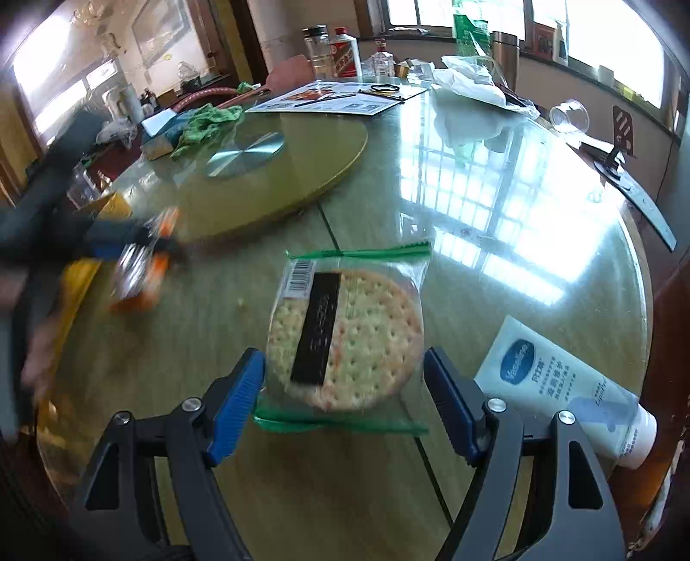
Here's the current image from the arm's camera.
Which way the round cracker pack moves to reach the white tube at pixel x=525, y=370, left or right in the image: right.
The green packet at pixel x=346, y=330, compared to the white tube, appears on the left side in the image.
